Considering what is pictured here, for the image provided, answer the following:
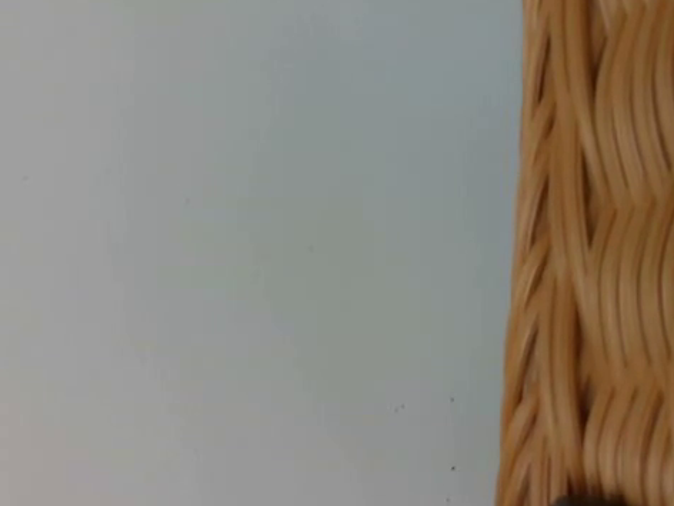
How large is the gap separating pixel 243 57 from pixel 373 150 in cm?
4.9

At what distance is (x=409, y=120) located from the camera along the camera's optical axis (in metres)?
0.29

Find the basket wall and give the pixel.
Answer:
[639, 259]

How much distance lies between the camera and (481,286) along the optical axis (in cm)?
28.9

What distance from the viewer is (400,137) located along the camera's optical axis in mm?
285

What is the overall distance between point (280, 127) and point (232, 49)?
27 millimetres

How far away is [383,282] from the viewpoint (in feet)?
0.91

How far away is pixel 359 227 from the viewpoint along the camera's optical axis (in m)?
0.28

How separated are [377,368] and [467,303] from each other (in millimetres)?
39

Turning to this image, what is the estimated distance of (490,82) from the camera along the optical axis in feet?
0.99

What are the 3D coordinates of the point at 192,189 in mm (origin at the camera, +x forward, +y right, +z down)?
(255, -42, -18)

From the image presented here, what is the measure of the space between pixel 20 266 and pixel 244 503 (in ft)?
0.30

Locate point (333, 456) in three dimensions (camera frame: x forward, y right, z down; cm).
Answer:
(26.2, -0.1, 6.2)

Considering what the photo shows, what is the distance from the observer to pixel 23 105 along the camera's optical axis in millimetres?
240

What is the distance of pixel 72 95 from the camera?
245 mm
